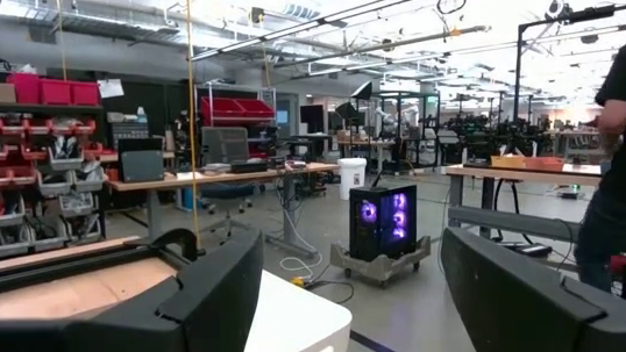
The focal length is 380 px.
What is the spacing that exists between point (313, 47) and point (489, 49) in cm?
230.0

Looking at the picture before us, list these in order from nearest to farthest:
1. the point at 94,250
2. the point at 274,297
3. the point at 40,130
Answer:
1. the point at 274,297
2. the point at 94,250
3. the point at 40,130

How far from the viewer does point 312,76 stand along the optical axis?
5.07m

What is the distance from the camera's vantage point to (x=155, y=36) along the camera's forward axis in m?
4.30

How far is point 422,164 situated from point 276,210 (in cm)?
212.4

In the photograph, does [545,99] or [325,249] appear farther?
[545,99]

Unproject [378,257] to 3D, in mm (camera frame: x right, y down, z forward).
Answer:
(408, 506, 2338)

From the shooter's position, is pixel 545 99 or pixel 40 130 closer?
pixel 40 130

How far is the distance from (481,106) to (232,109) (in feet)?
10.81

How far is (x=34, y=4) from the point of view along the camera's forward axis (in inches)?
146.20

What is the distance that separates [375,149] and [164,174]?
332.6cm

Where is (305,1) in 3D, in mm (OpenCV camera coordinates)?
(-84, -1913, 4126)

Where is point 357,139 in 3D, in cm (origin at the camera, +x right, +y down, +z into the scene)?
(57.3, -46.3, 484.5)

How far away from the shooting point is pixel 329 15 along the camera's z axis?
4333mm

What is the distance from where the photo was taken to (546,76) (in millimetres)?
4434

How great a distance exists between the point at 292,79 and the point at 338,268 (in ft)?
10.31

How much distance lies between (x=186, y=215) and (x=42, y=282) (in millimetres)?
2781

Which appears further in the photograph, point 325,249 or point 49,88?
point 325,249

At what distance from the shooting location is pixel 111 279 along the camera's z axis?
66.4 centimetres

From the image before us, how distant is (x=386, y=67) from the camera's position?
5186mm

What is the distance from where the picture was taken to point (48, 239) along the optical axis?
1.60 m

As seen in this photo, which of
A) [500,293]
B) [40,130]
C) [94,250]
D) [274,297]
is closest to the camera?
[500,293]

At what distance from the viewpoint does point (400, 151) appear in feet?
16.13
